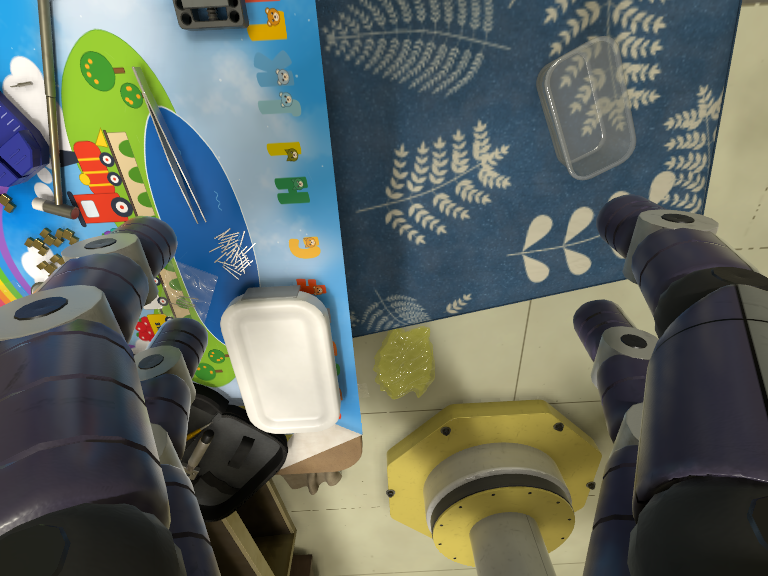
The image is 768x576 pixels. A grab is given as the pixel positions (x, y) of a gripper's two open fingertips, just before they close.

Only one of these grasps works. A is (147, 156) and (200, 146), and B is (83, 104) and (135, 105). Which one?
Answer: A

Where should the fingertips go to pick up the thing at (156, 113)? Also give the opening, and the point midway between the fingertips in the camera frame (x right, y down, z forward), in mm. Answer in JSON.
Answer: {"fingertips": [[154, 153], [192, 146]], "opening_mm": 30, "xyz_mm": [-163, -106, 291]}

